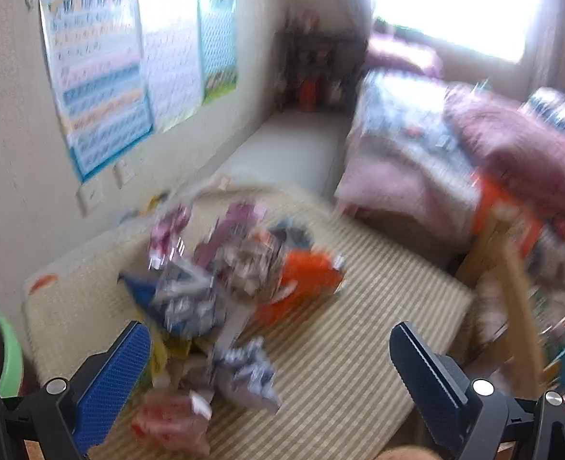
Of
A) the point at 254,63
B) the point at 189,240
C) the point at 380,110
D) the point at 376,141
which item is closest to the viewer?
the point at 189,240

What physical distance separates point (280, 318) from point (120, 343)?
0.941ft

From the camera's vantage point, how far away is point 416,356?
8.4 cm

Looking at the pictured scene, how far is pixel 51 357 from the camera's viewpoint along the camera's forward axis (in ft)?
0.912

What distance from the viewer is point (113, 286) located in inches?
15.13

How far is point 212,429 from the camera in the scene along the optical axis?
9.63 inches

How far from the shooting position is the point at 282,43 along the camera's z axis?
2.142 metres

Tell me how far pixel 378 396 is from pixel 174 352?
0.718 feet

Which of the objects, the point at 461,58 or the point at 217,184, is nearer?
the point at 217,184

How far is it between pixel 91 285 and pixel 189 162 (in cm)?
101.3

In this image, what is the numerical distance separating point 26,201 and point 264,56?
1840mm

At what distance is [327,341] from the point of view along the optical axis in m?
0.333

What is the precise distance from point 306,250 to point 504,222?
1.086 feet

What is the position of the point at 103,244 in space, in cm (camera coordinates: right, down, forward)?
(-31.6, 2.3, 45.3)

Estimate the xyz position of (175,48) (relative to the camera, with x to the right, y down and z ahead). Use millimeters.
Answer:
(-423, -739, 973)

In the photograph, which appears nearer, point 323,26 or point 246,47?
point 246,47

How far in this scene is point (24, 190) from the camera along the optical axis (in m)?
0.527

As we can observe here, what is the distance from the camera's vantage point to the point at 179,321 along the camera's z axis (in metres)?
0.242

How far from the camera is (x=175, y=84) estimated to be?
1.059 meters

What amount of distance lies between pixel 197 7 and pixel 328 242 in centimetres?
122.7

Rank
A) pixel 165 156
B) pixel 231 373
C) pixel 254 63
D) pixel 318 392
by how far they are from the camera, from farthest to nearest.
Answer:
pixel 254 63 → pixel 165 156 → pixel 318 392 → pixel 231 373

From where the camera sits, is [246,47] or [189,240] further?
[246,47]

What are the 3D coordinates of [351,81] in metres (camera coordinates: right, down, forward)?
(0.592, -1.261, 2.242)
